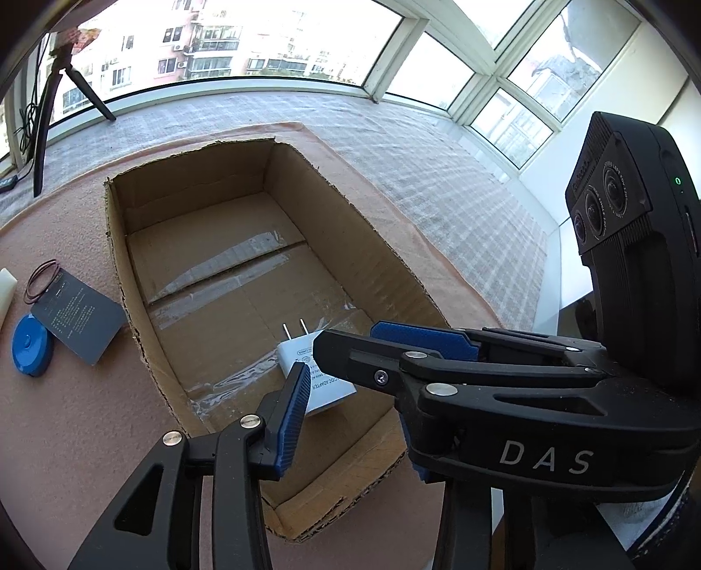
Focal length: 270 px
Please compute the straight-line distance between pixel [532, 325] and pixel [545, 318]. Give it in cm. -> 6.9 cm
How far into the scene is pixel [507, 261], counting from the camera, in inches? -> 16.5 in
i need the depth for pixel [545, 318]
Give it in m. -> 0.386 m
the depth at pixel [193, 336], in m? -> 0.154 m
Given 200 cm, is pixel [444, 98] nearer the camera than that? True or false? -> true
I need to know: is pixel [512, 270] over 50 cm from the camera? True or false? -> false
